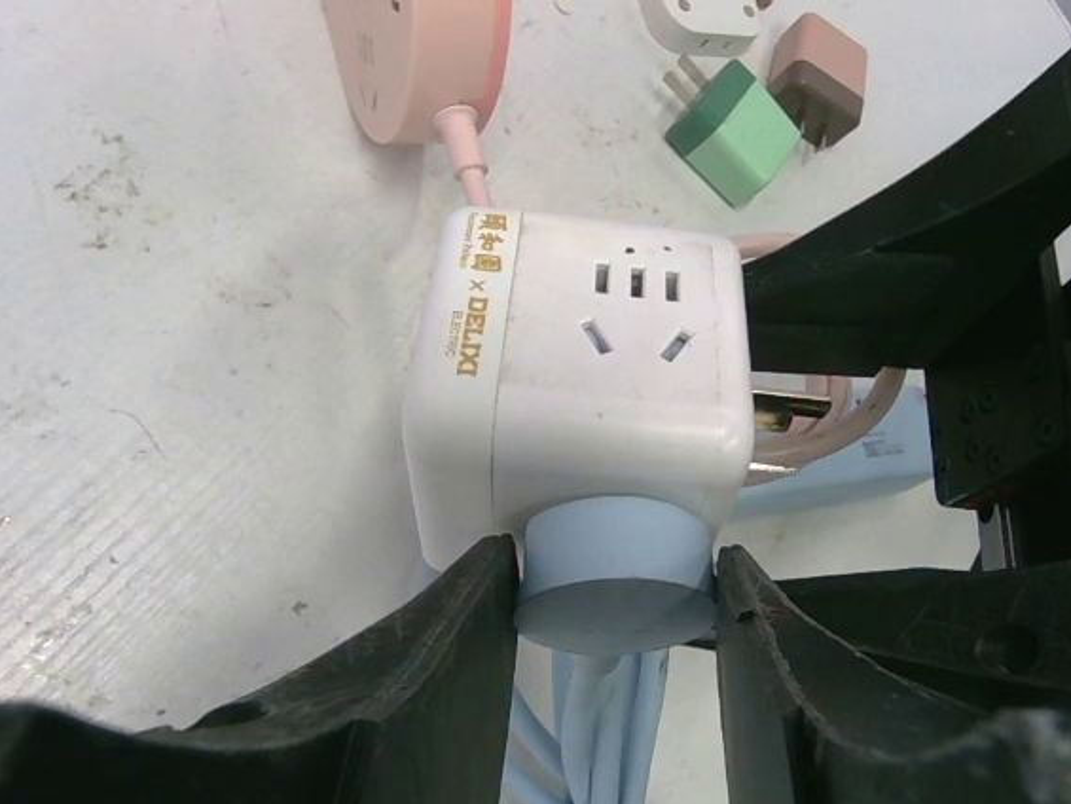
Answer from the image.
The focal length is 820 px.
Operator: check: width of the white adapter at column 580, row 435 < 2.4 cm?
Robot: No
Operator: closest to cam between the white adapter at column 580, row 435 and the green plug at column 736, row 133? Use a full sentence.
Robot: Between the white adapter at column 580, row 435 and the green plug at column 736, row 133, the one more in the foreground is the white adapter.
Operator: Now find how far the green plug at column 736, row 133 is from the white adapter at column 580, row 435. Use a full sentence.
Robot: Between the white adapter at column 580, row 435 and the green plug at column 736, row 133, the distance is 25.0 cm.
